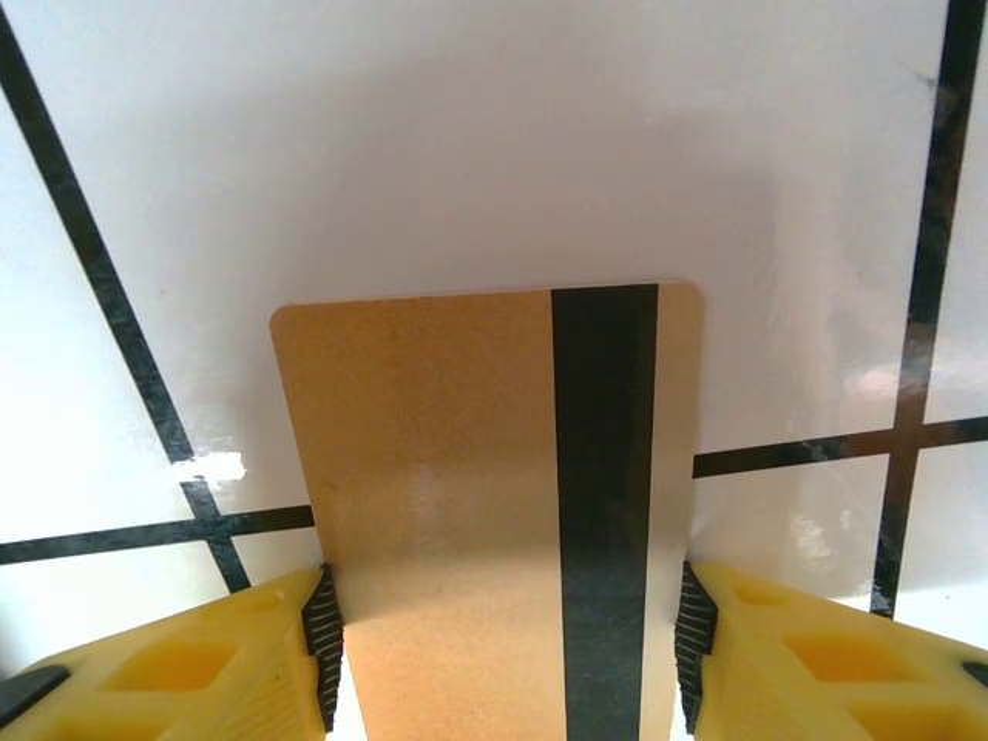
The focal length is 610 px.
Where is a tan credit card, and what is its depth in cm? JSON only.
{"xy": [496, 440], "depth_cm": 7.9}
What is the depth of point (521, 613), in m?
0.091
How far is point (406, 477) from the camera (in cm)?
8.1
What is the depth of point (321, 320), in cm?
7.4
